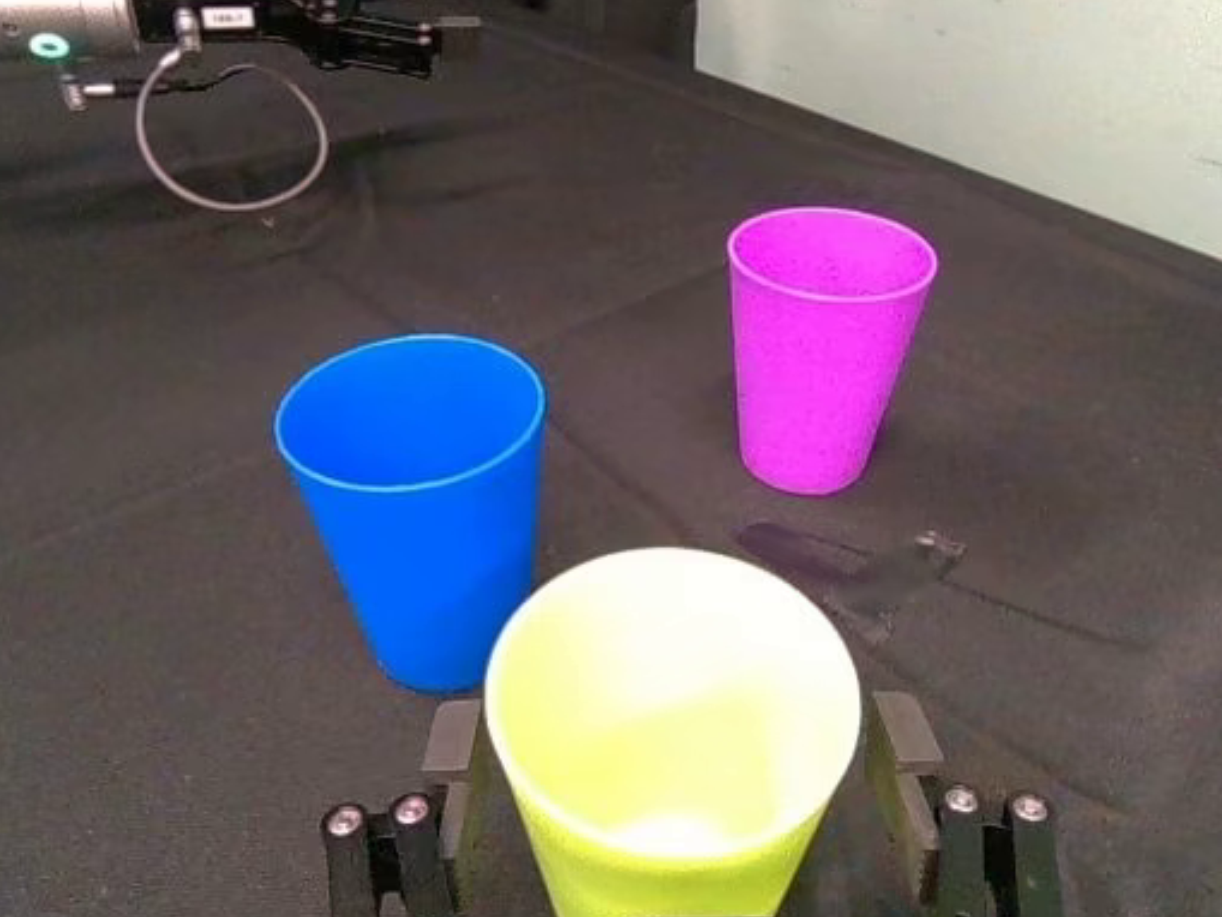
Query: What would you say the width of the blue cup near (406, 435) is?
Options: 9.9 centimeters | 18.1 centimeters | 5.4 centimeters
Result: 5.4 centimeters
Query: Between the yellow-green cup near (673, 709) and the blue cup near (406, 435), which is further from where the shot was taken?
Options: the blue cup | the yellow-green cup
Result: the blue cup
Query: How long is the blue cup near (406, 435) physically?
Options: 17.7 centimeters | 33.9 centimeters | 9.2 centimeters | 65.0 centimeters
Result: 9.2 centimeters
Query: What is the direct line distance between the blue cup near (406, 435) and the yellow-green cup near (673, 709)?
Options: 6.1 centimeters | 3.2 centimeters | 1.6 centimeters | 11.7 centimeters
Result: 11.7 centimeters
